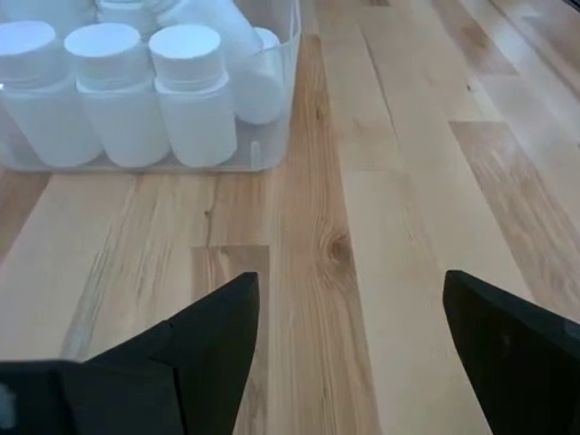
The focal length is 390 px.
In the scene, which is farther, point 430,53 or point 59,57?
point 430,53

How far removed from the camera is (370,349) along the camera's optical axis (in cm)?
16.8

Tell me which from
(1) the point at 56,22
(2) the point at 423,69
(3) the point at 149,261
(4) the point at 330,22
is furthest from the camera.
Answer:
(4) the point at 330,22

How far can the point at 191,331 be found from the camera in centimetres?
7.2

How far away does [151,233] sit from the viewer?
0.213 meters

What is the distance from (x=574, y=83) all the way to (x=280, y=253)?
0.316 metres

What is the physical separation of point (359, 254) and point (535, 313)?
5.17 inches

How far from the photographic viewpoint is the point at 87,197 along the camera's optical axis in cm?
23.2

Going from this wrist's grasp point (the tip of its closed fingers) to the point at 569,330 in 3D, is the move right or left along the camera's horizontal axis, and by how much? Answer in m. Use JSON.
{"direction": "right", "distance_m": 0.030}

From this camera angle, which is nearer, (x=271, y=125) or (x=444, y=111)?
(x=271, y=125)

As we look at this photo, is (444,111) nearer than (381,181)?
No

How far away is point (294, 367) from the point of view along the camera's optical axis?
6.43 inches

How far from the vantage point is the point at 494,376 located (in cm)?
7.7

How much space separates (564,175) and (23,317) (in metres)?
0.315

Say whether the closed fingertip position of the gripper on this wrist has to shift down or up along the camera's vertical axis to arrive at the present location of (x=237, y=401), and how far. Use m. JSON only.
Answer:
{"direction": "down", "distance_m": 0.021}

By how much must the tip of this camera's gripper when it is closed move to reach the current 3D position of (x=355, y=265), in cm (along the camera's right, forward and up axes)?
(1.5, 9.0, -0.4)

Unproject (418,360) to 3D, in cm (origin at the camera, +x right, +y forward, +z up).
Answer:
(5.6, 16.4, -6.2)

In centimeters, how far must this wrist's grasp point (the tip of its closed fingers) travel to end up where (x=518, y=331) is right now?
4.6

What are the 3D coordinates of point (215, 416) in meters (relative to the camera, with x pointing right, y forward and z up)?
(-0.014, 0.076, -0.038)

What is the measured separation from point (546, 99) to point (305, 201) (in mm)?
237

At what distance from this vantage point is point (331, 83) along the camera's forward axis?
0.319 meters

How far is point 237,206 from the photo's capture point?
226mm

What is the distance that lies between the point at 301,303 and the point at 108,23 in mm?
176

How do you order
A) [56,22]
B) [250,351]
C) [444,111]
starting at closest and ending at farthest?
[250,351] → [56,22] → [444,111]

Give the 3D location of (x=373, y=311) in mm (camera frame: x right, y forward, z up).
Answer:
(40, 181, -44)

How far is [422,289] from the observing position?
0.617 feet

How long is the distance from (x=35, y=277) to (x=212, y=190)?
0.097 meters
